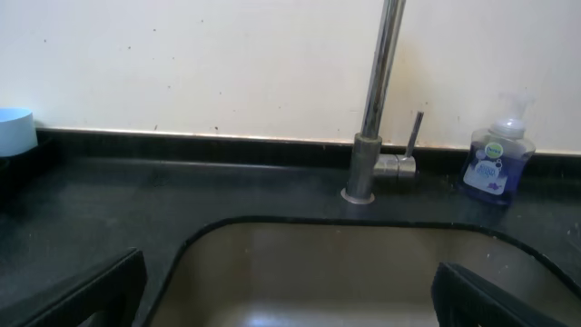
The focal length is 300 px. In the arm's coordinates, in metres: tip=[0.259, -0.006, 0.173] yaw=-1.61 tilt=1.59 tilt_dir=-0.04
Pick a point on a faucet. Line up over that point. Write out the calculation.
Faucet: at (381, 101)
Spot straight below the gripper: below the picture
Offset right in the picture ≈ 0.110 m
Offset up in the picture ≈ 0.301 m
Picture right, in the arm's axes = (cos(yaw), sin(yaw)) = (cos(-1.61), sin(-1.61)) = (-0.039, -0.999)
Picture up, in the arm's axes = (-sin(yaw), cos(yaw)) = (0.999, -0.039)
Move = offset right · picture right + offset up · picture up = 0.110 · (-0.039, -0.999) + 0.301 · (0.999, -0.039) = (0.296, -0.122) m
Target = tip + move = (0.259, -0.006) + (0.296, -0.122) = (0.555, -0.128) m
Length of the move = √(0.296² + (-0.122)²) = 0.320 m
Lined up already (within 0.02 m)? 0.320 ≥ 0.02, so no
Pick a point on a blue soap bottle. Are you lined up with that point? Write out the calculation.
Blue soap bottle: at (498, 163)
Spot straight below the gripper: below the picture
Offset right in the picture ≈ 0.300 m
Offset up in the picture ≈ 0.317 m
Picture right, in the arm's axes = (cos(yaw), sin(yaw)) = (cos(-1.61), sin(-1.61)) = (-0.039, -0.999)
Picture up, in the arm's axes = (-sin(yaw), cos(yaw)) = (0.999, -0.039)
Move = offset right · picture right + offset up · picture up = 0.300 · (-0.039, -0.999) + 0.317 · (0.999, -0.039) = (0.305, -0.312) m
Target = tip + move = (0.259, -0.006) + (0.305, -0.312) = (0.564, -0.318) m
Length of the move = √(0.305² + (-0.312)²) = 0.436 m
Lined up (within 0.02 m)? 0.436 ≥ 0.02, so no
